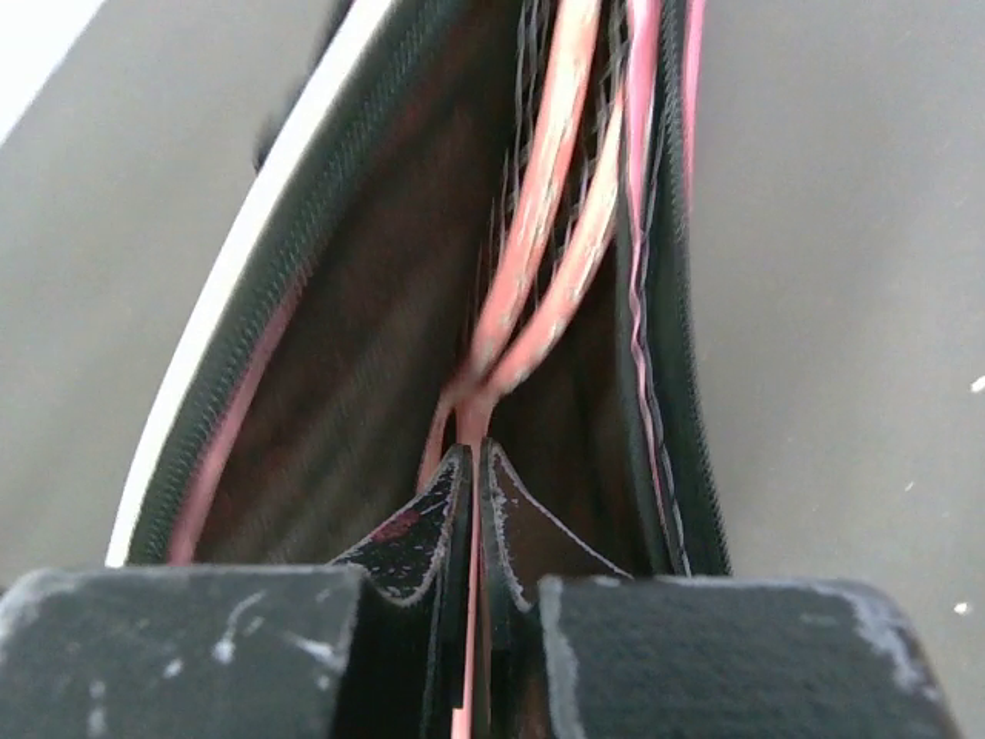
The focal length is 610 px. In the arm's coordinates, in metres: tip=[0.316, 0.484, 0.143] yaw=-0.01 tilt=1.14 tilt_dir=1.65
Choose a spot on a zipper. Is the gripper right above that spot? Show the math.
Zipper: pixel (251, 304)
Where the gripper would land: (531, 490)
Offset right in the picture ≈ -0.019 m
Offset up in the picture ≈ 0.014 m
Picture right, in the arm's axes = (cos(yaw), sin(yaw)) = (cos(-0.01), sin(-0.01)) = (1.000, -0.010)
Picture up, in the arm's axes = (-sin(yaw), cos(yaw)) = (0.010, 1.000)
Move = offset right · picture right + offset up · picture up = -0.019 · (1.000, -0.010) + 0.014 · (0.010, 1.000) = (-0.019, 0.014) m
New position = tip + move = (0.316, 0.484) + (-0.019, 0.014) = (0.297, 0.498) m
Length of the move = √((-0.019)² + 0.014²) = 0.024 m
Lined up (within 0.02 m)? 0.024 ≥ 0.02, so no
